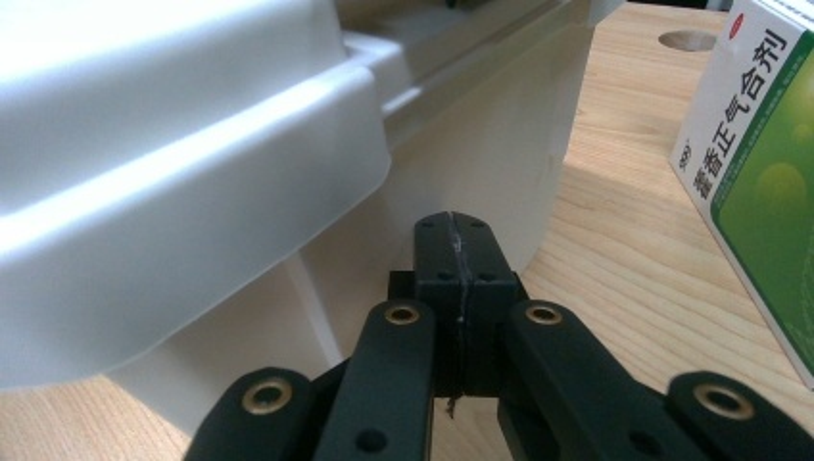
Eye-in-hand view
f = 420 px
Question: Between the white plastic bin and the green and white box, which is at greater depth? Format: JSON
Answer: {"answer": "green and white box"}

